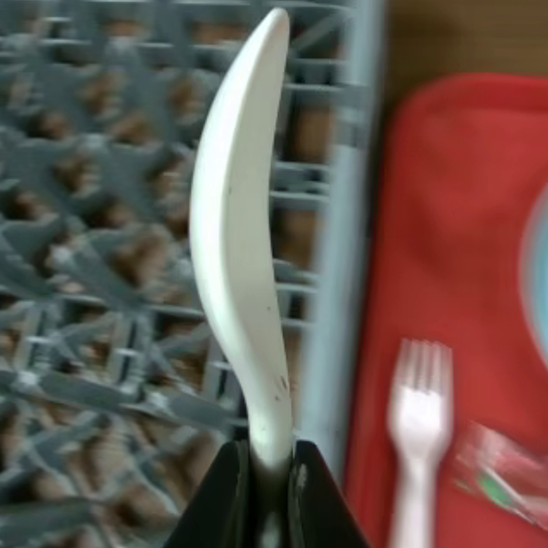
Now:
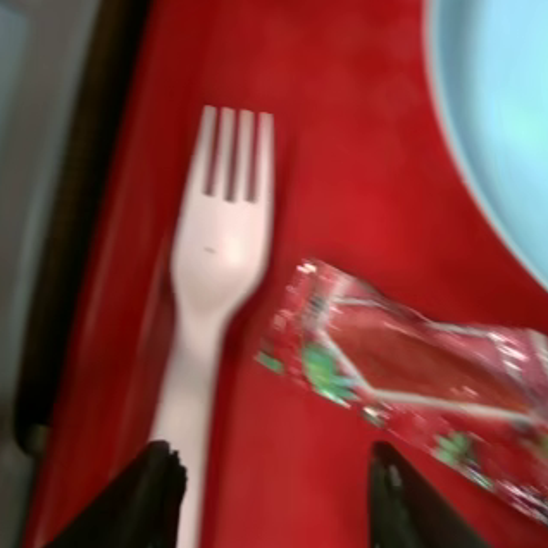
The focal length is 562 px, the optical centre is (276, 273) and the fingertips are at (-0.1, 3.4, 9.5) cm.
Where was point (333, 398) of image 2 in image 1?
[502, 505]
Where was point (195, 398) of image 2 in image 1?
[421, 506]
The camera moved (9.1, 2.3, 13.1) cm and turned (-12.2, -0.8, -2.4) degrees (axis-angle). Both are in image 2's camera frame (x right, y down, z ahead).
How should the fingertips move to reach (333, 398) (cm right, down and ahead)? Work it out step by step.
Same point in image 1: (502, 505)
Lens distortion: small
Without the rotation = (502, 505) rotated by (12.2, 0.8, 2.4) degrees = (490, 384)
Shift in x = 490 - 333 = 157 px
Pixels from centre = 490 - 276 = 214 px
Depth = (focal length * move right - pixels from centre * move ahead) / shift = (562 * 9.1 - 214 * 13.1) / 157 = (5114.2 - 2803.4) / 157 = 2310.8 / 157 = 14.7 cm
Right of the camera = (x - centre x) * depth / focal length = (333 - 276) * 14.7 / 562 = 1.5 cm
Down from the camera = (y - centre y) * depth / focal length = (398 - 273) * 14.7 / 562 = 3.3 cm
From the fingertips = (right, down, depth) - fingertips = (1.5, 3.3, 14.7) - (-0.1, 3.4, 9.5) = (1.6, -0.1, 5.2) cm
Between the fingers? no
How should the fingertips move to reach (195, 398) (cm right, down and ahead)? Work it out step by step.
Same point in image 1: (421, 506)
Lens distortion: small
Without the rotation = (421, 506) rotated by (12.2, 0.8, 2.4) degrees = (413, 381)
Shift in x = 413 - 195 = 218 px
Pixels from centre = 413 - 276 = 137 px
Depth = (focal length * move right - pixels from centre * move ahead) / shift = (562 * 9.1 - 137 * 13.1) / 218 = (5114.2 - 1794.7) / 218 = 3319.5 / 218 = 15.2 cm
Right of the camera = (x - centre x) * depth / focal length = (195 - 276) * 15.2 / 562 = -2.2 cm
Down from the camera = (y - centre y) * depth / focal length = (398 - 273) * 15.2 / 562 = 3.4 cm
From the fingertips = (right, down, depth) - fingertips = (-2.2, 3.4, 15.2) - (-0.1, 3.4, 9.5) = (-2.1, 0.0, 5.7) cm
Between the fingers? no
